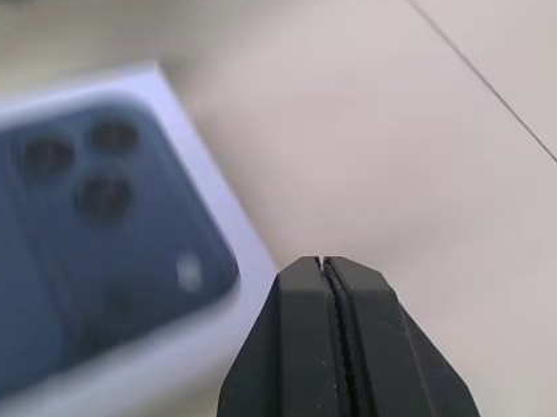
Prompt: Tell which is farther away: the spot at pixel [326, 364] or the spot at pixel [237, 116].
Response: The spot at pixel [237, 116].

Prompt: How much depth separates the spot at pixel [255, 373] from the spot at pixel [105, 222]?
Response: Estimated 7.7 centimetres.

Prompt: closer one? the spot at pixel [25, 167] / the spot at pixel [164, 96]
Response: Closer: the spot at pixel [25, 167]

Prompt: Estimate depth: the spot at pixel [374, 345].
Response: It's about 6.7 centimetres away.

